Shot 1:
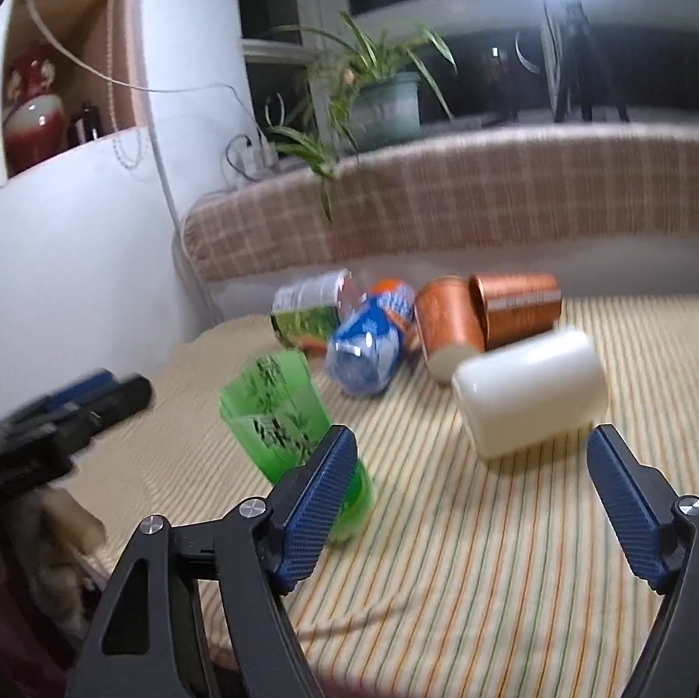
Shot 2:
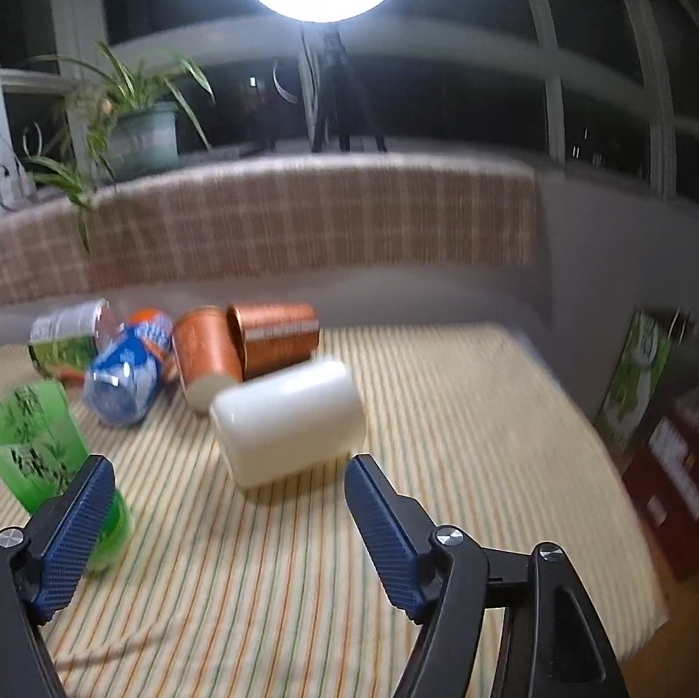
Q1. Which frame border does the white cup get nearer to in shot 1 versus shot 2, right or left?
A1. right

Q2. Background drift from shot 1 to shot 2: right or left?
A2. left

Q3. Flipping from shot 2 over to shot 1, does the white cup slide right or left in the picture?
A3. right

